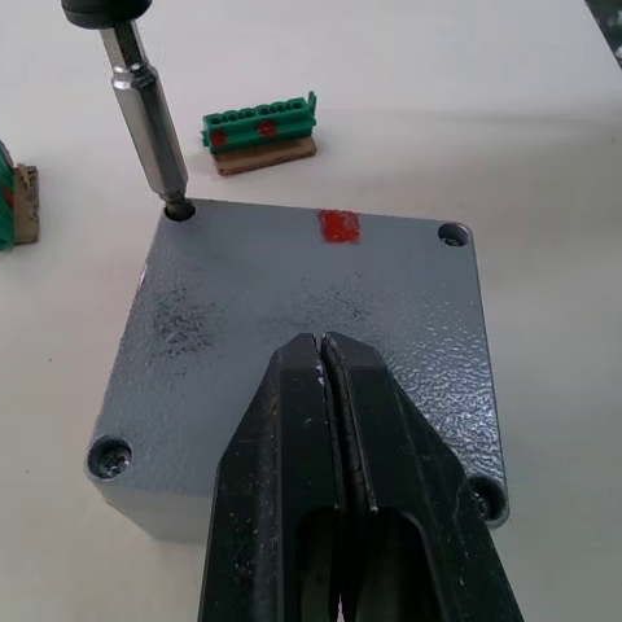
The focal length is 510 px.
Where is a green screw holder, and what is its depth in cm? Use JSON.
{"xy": [231, 130], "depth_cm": 19.2}
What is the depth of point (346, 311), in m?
0.105
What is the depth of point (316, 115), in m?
0.218
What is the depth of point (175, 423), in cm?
9.0
